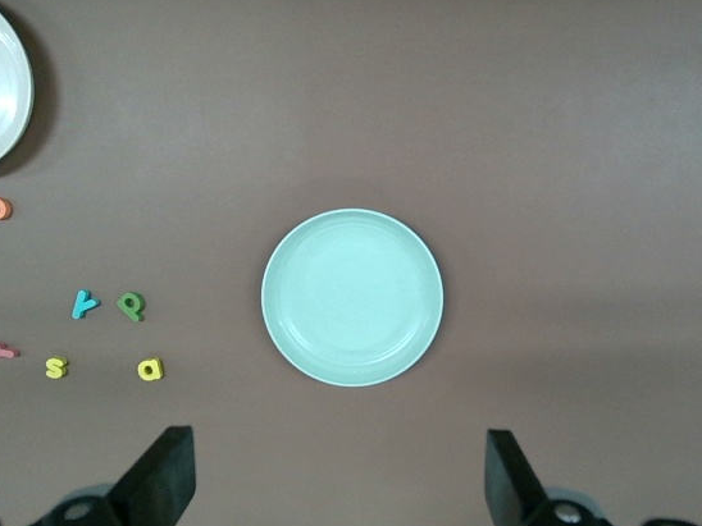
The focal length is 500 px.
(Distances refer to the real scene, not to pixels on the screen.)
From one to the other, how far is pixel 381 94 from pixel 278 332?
286 millimetres

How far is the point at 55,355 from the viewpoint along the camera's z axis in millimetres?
605

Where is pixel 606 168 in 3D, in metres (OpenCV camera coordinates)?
(0.280, -0.104, 0.527)

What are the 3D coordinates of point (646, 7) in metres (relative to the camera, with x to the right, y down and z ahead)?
(0.312, -0.271, 0.502)

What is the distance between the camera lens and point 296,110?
1.784ft

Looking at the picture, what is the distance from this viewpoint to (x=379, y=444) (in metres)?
0.59

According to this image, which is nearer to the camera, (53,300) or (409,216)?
(409,216)

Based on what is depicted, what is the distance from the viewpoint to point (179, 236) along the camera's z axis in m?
0.57

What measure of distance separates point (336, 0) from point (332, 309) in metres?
0.34

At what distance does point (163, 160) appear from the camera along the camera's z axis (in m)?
0.56

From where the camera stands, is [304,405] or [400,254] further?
[304,405]

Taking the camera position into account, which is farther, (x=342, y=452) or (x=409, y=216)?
(x=342, y=452)

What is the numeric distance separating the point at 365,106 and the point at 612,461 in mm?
503

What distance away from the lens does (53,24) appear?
55.1 centimetres

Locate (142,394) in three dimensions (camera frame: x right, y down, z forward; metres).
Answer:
(-0.248, 0.158, 0.603)

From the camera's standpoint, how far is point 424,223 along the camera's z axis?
550 millimetres

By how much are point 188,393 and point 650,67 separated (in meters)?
0.64

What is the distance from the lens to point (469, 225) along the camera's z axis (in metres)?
0.55

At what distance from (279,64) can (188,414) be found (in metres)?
0.42

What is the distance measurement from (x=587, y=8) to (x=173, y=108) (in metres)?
0.46

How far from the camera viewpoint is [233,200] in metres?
0.56
